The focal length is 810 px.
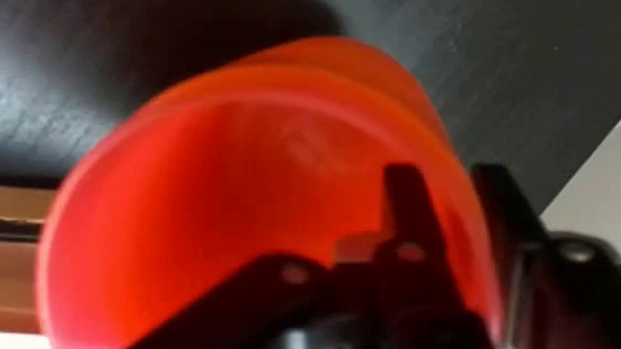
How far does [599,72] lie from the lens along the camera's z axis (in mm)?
285

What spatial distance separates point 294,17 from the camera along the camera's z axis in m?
0.225

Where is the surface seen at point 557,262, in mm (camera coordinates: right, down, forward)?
(38, 13, 125)

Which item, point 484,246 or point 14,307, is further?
point 14,307

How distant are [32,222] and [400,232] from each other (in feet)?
0.350

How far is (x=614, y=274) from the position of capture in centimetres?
12.2

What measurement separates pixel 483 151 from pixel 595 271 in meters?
0.159

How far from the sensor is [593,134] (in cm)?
29.8

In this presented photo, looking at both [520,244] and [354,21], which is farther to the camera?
[354,21]

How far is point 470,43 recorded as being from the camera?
25.6 centimetres

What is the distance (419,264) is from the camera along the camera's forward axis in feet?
0.408

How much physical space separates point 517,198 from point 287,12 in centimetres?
10.0

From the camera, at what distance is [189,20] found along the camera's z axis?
21.3 centimetres

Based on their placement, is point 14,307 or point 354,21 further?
point 354,21

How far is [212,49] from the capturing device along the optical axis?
22.0 cm

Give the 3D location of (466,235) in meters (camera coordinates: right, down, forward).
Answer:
(0.030, 0.012, 0.156)

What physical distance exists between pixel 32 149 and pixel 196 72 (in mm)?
48

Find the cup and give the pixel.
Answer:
[203, 212]
